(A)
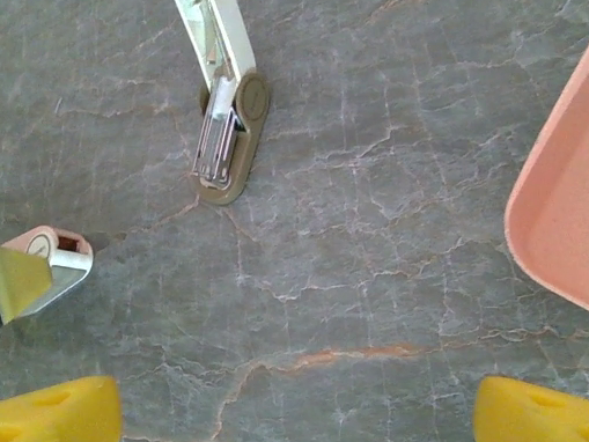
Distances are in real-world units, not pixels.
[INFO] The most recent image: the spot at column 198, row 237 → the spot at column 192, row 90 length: 88 mm.
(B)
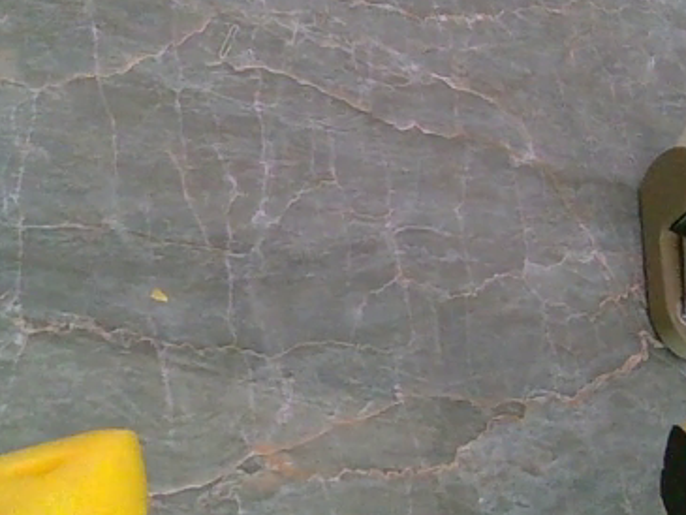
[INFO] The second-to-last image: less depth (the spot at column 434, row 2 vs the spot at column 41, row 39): The spot at column 434, row 2.
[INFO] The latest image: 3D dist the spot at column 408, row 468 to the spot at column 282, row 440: 31 mm.
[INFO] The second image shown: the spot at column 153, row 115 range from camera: 179 mm.
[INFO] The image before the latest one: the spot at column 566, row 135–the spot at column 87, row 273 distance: 253 mm.
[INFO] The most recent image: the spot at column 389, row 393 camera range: 180 mm.
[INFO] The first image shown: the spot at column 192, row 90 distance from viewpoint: 264 mm.
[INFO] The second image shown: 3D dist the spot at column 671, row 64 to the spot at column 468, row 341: 166 mm.
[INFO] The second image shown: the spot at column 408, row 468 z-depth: 175 mm.
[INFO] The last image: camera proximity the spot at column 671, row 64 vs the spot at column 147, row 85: The spot at column 147, row 85.
